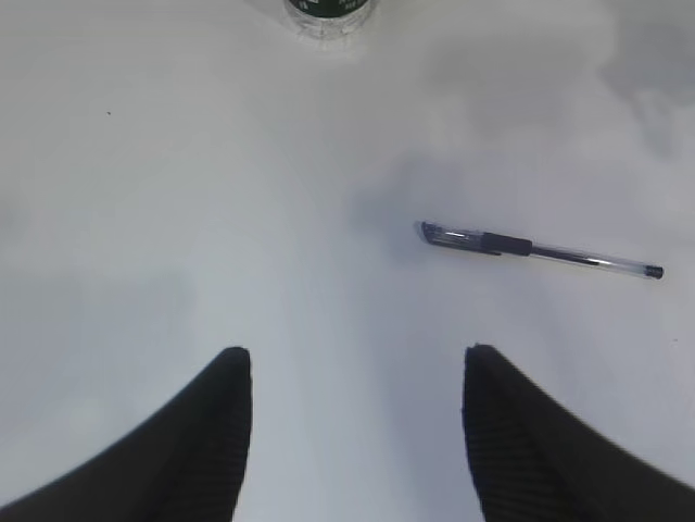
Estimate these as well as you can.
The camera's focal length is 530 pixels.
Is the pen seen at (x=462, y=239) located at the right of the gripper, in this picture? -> Yes.
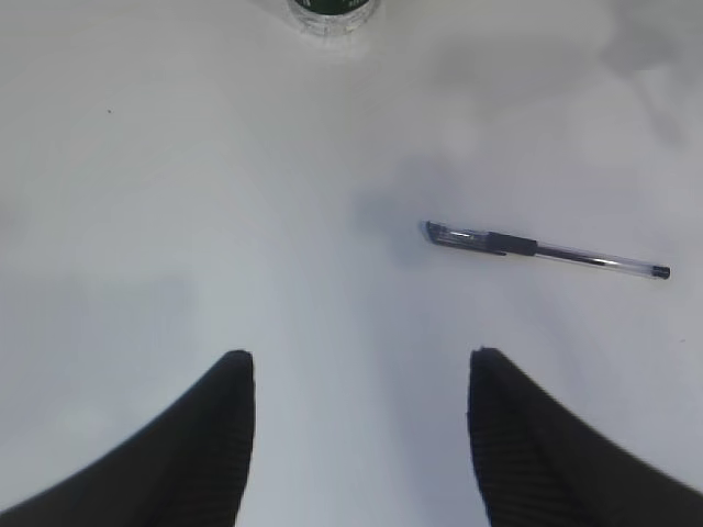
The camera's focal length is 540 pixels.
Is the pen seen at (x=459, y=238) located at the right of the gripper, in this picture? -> Yes.
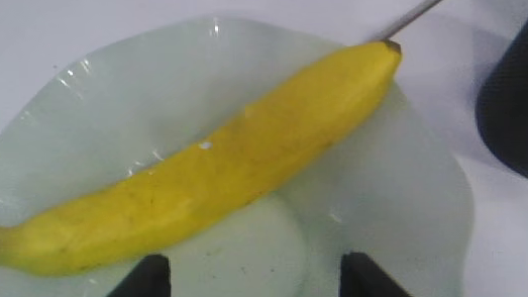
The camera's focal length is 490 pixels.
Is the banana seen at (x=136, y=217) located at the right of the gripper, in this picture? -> No.
